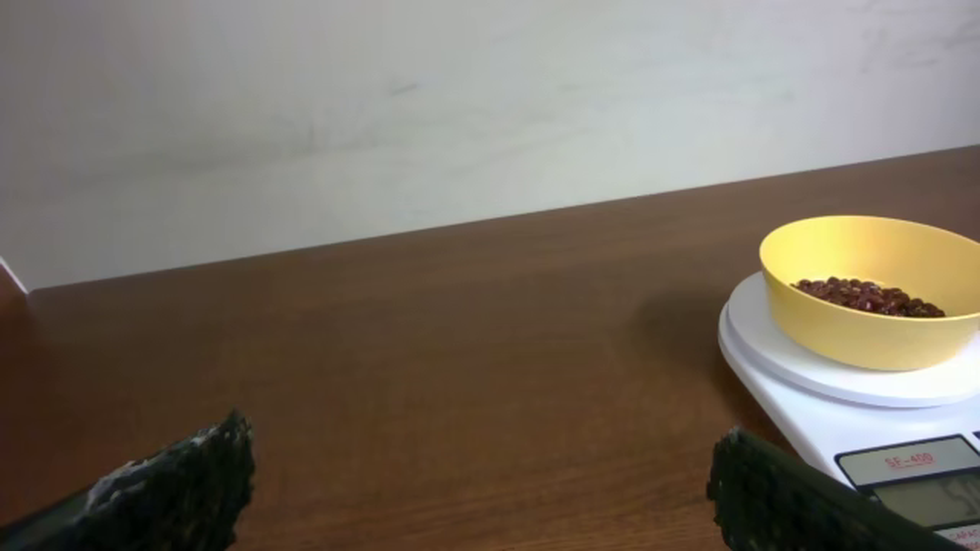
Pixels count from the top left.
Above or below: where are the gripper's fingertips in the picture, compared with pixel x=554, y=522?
above
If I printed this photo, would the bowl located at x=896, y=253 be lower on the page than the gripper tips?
no
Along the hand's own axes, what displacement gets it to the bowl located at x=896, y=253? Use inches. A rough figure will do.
right by 10in, down by 2in and forward by 9in
